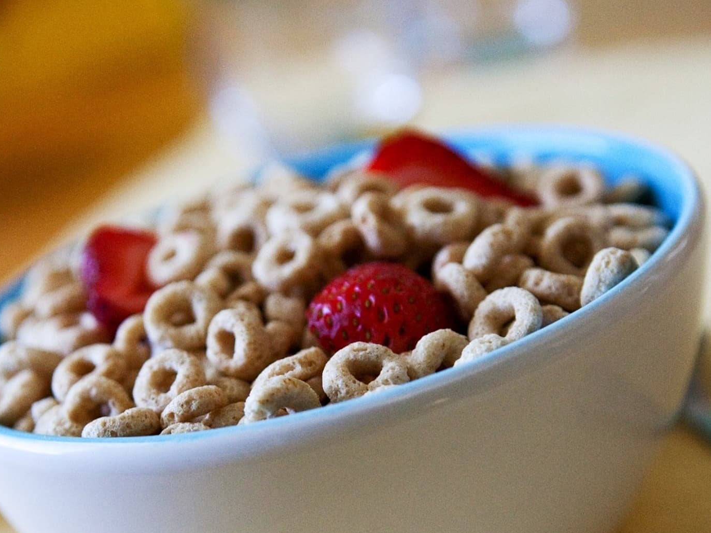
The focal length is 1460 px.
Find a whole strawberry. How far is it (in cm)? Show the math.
Location: (378, 309)
Edges: (307, 312), (448, 304)
Apparent span = √((448 − 307)² + (312 − 304)²) = 141 px
Real span ≈ 2.4 cm
Distance = focal length × real span ÷ apparent span = 1460 × 2.4 ÷ 141 = 24.9 cm
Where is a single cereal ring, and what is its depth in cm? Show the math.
Location: (437, 213)
Edges: (392, 205), (476, 221)
Apparent span = √((476 − 392)² + (221 − 205)²) = 86 px
Real span ≈ 1.6 cm
Distance = focal length × real span ÷ apparent span = 1460 × 1.6 ÷ 86 = 27.2 cm
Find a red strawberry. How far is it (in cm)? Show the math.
Location: (437, 168)
Edges: (378, 148), (534, 199)
Apparent span = √((534 − 378)² + (199 − 148)²) = 164 px
Real span ≈ 3.4 cm
Distance = focal length × real span ÷ apparent span = 1460 × 3.4 ÷ 164 = 30.3 cm
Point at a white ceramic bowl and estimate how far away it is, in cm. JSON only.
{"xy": [381, 451], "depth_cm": 21.6}
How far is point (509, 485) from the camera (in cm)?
22.5
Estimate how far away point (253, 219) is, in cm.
29.2
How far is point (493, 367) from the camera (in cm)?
21.6
